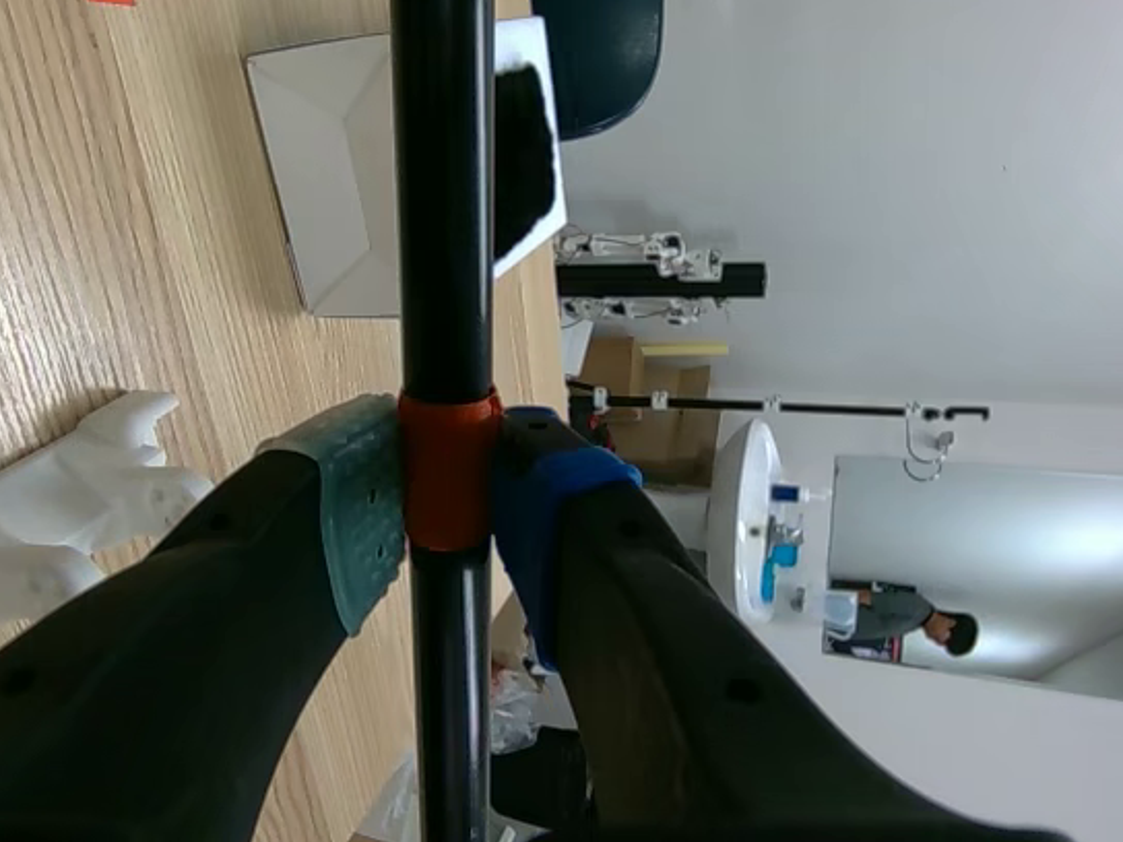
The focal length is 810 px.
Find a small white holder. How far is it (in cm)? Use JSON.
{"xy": [23, 533], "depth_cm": 23.0}
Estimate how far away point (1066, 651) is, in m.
2.504
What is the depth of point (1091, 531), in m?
2.200
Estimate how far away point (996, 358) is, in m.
2.066
